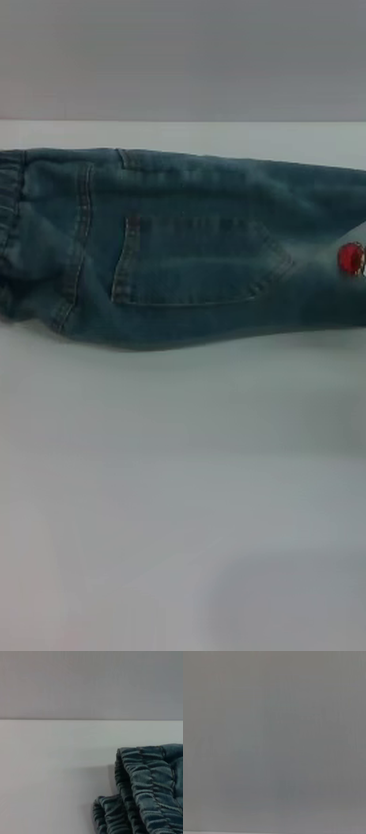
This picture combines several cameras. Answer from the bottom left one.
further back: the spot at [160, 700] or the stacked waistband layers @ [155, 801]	The spot at [160, 700]
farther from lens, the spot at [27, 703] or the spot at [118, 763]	The spot at [27, 703]
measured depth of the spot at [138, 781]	23.2cm
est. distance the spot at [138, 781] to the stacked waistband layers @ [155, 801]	2.1cm
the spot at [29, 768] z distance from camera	29.7cm
